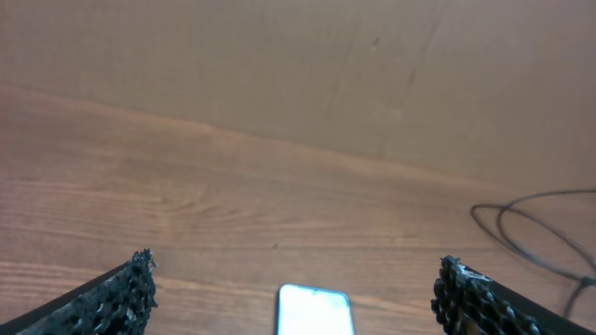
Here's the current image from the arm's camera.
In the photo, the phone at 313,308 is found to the right of the gripper.
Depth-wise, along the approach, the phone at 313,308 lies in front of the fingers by 145 millimetres.
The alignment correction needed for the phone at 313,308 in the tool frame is 15 millimetres right and 195 millimetres down.
